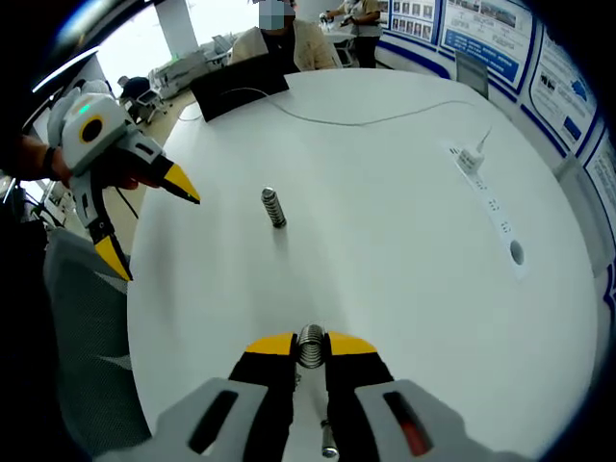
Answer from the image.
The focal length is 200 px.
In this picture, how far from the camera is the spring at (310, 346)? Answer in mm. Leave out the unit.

103

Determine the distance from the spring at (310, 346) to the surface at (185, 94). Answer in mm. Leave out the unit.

4493

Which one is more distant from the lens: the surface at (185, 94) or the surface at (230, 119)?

surface at (185, 94)

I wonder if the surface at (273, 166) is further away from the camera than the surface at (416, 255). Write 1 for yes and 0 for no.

1

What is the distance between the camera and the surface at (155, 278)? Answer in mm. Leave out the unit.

214

